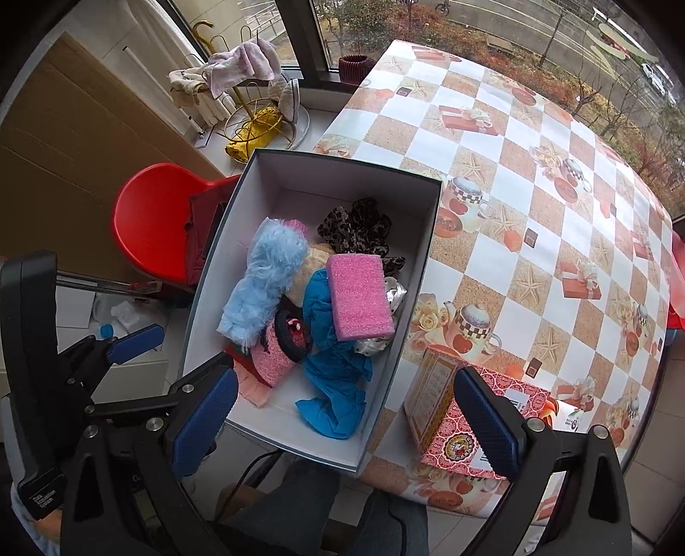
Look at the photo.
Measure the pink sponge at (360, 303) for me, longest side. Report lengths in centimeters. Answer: 6.9 centimeters
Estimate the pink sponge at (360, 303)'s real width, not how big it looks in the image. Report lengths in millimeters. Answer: 44 millimeters
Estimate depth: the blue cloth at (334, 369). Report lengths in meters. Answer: 0.279 meters
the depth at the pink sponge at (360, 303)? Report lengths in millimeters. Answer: 203 millimeters
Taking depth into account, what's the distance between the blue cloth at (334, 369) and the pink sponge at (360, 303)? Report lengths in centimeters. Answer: 10.9 centimeters
